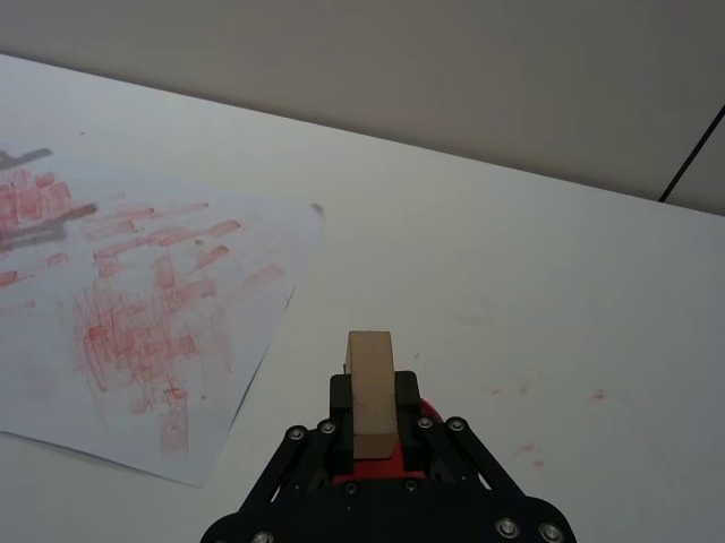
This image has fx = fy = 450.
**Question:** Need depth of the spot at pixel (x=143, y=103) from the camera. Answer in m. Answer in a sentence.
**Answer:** The camera is 0.425 m from the spot at pixel (x=143, y=103).

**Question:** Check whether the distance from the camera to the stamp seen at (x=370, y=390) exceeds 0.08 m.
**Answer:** Yes.

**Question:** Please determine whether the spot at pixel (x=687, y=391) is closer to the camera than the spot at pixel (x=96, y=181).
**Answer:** Yes.

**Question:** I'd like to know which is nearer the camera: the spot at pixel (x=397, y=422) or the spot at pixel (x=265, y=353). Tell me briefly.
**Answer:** Should be the spot at pixel (x=397, y=422).

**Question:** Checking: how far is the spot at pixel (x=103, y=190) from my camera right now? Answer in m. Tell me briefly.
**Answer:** Somewhere near 0.344 m.

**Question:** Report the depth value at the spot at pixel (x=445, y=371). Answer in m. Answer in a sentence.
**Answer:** It's 0.261 m away.

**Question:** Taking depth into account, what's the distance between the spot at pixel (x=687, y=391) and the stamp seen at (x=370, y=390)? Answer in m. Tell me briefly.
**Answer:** ~0.215 m

